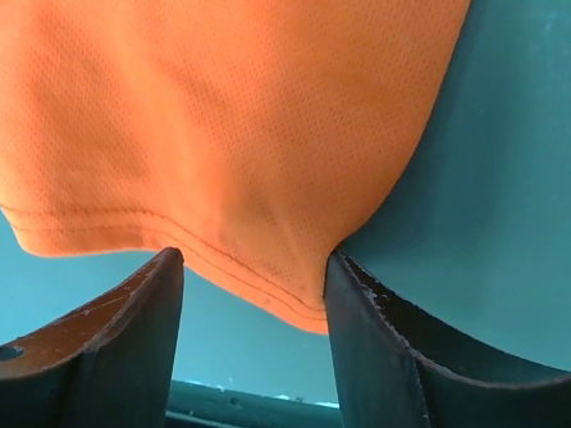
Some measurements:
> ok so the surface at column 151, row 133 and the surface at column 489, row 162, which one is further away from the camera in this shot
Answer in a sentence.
The surface at column 151, row 133 is further.
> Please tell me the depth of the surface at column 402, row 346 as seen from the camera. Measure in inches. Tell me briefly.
Maybe 3.2 in.
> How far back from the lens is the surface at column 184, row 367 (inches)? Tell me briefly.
Looks like 7.9 in.
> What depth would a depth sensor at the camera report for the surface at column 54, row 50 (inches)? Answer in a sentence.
It's 5.5 in away.
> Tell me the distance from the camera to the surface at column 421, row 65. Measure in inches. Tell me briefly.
Roughly 4.6 in from the viewpoint.
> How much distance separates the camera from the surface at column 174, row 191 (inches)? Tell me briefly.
5.9 in, roughly.
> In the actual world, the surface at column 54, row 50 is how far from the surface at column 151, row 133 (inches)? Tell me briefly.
~1.4 in
